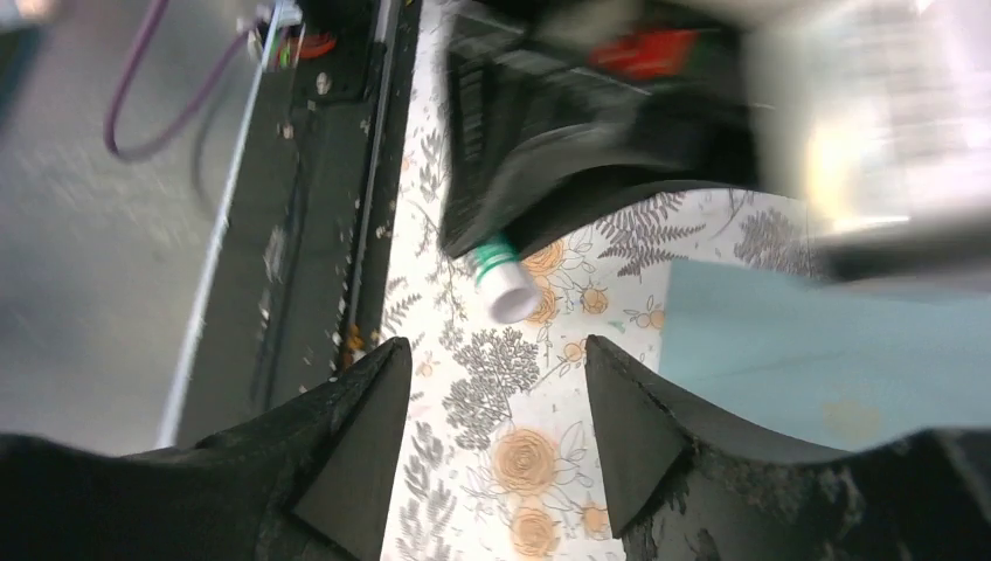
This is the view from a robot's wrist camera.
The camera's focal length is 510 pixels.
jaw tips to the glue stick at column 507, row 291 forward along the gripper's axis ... 27 mm
